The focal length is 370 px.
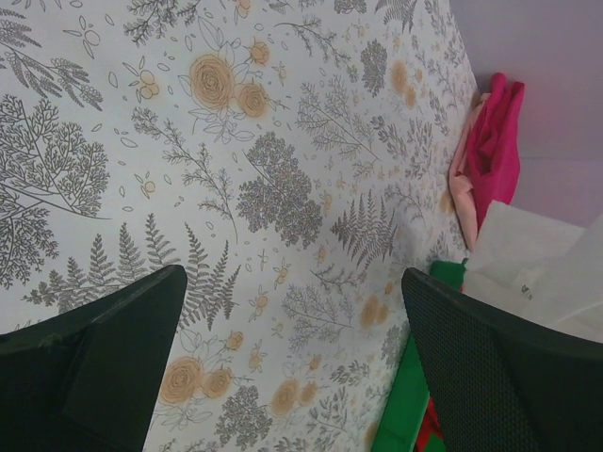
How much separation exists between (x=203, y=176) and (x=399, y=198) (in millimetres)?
323

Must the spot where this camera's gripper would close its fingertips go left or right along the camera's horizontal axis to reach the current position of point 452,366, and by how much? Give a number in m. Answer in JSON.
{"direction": "right", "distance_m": 0.045}

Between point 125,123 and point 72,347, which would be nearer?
point 72,347

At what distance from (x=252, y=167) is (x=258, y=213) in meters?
0.04

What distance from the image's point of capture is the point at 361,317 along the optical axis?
19.63 inches

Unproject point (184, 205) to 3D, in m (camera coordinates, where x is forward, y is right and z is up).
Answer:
(0.276, -0.082, 0.018)

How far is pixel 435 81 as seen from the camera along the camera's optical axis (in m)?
0.55

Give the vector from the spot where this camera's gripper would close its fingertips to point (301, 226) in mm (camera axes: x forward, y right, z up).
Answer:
(230, 9, 21)

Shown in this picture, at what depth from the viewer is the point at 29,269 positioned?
21.0cm

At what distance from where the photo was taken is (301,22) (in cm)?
33.4

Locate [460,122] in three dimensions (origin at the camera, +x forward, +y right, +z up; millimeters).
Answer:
(642, 291, 186)

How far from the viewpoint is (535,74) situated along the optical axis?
2.089ft

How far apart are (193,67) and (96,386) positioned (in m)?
0.24

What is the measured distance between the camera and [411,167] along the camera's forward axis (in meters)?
0.54

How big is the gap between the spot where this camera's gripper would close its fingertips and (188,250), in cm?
15.8

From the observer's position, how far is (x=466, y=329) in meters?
0.09

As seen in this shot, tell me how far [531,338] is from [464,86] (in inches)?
26.07

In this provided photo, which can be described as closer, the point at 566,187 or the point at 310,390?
the point at 310,390

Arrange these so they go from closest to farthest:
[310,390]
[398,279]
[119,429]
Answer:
[119,429]
[310,390]
[398,279]

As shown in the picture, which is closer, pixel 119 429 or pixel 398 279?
pixel 119 429

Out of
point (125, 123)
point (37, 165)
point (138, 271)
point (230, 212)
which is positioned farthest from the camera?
point (230, 212)

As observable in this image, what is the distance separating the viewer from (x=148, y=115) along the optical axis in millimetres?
246

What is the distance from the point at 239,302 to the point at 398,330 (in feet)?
1.15

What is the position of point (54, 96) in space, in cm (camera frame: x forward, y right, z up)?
(20.5, -13.5, 7.5)

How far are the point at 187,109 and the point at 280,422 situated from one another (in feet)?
1.10

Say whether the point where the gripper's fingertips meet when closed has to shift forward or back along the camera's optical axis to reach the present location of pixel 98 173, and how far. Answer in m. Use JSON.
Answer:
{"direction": "forward", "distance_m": 0.080}

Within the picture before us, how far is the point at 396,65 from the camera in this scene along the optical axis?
18.20 inches
